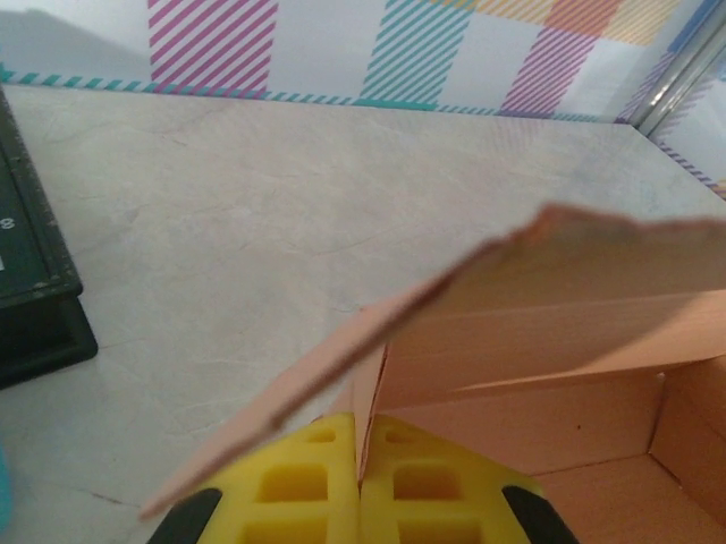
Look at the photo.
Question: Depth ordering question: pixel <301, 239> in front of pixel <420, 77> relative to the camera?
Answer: yep

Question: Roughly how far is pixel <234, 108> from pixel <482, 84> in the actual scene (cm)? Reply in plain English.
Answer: roughly 26.3 cm

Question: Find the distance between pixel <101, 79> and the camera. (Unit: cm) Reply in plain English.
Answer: 31.4 cm, roughly.

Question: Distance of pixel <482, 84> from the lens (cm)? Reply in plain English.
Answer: About 45.0 cm.

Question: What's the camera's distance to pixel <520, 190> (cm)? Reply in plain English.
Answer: Close to 35.9 cm.

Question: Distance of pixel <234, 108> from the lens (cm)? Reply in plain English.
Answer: 31.8 cm.

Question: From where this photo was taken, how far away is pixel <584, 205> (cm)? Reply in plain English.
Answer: Approximately 37.5 cm.

